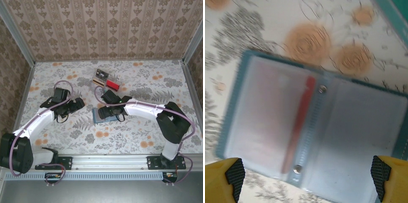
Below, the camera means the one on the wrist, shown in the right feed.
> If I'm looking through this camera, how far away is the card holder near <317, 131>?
13.2 centimetres
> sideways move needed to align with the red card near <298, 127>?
left by 0.6 centimetres
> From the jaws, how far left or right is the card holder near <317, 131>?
right by 0.8 centimetres
